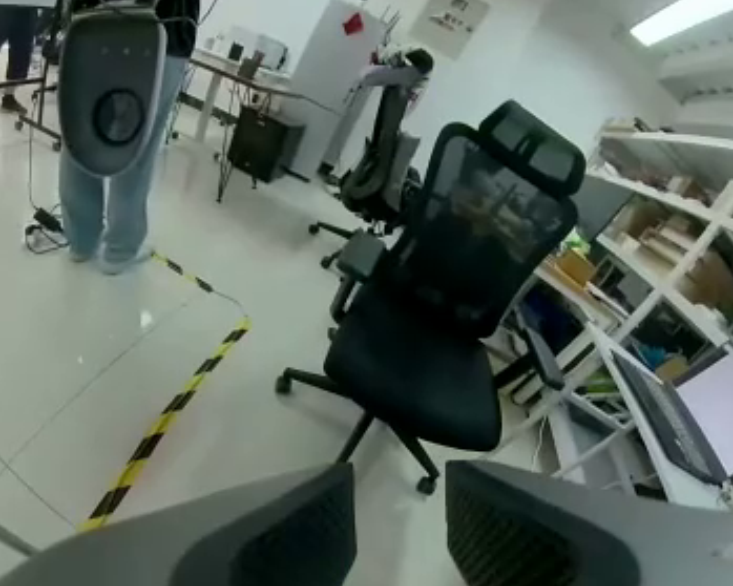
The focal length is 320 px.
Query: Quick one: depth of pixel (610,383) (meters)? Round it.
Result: Around 1.3 meters.
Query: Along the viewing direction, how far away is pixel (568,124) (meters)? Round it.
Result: It's 2.4 meters away.
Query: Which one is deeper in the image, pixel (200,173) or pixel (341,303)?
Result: It's pixel (200,173).
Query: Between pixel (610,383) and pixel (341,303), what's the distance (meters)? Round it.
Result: approx 1.5 meters
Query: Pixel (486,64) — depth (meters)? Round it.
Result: It's roughly 2.3 meters from the lens.
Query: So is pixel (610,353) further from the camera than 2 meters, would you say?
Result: Nope
